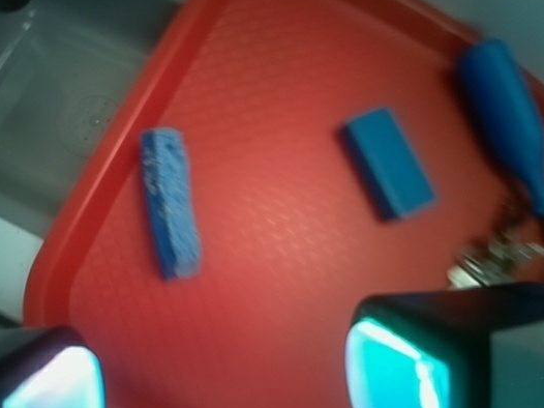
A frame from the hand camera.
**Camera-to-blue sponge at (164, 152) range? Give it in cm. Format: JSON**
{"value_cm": 16.6}

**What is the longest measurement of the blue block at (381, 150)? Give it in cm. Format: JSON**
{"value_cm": 6.2}

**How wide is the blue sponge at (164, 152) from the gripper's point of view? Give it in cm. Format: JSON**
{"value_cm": 2.1}

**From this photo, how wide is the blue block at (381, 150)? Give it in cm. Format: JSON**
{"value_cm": 3.1}

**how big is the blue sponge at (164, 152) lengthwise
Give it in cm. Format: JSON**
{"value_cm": 7.4}

